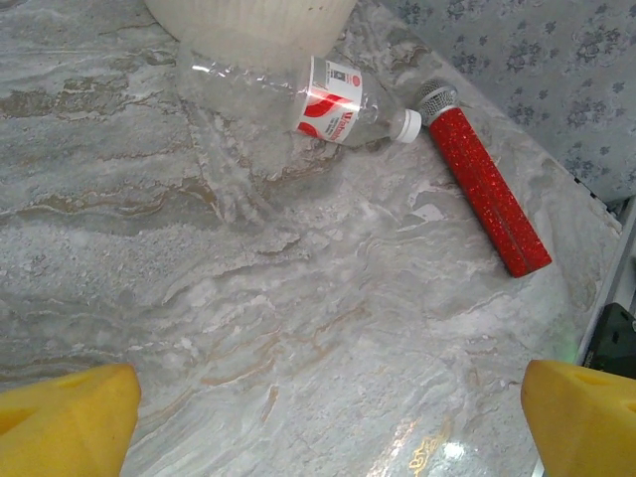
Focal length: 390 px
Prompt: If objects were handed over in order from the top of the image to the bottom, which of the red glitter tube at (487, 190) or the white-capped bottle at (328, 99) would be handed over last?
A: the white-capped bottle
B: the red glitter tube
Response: B

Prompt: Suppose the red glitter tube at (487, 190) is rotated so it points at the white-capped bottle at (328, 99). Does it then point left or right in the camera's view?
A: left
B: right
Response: A

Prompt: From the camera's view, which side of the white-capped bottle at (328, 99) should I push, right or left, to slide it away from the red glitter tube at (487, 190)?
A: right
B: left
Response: A

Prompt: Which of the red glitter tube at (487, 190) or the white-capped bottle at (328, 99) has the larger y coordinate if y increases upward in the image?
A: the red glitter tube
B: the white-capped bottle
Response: B

